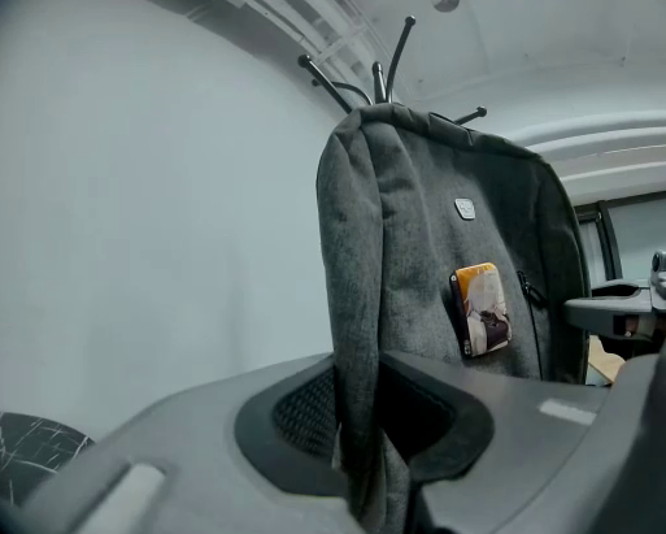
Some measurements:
<question>Is pixel (299, 89) nearer to the point the photo was taken from than pixel (281, 278)?</question>
<answer>no</answer>
<question>Compute the depth of pixel (397, 376) in camera coordinates. Measure in meters.</question>
<answer>0.078 m</answer>
<question>the camera and pixel (218, 173) less than 1 m apart?</question>
<answer>yes</answer>
<question>Does pixel (413, 137) lie farther from the camera than pixel (478, 96)?</question>
<answer>no</answer>
<question>So is pixel (466, 244) further from the camera than 0.07 m, would you say?</question>
<answer>yes</answer>
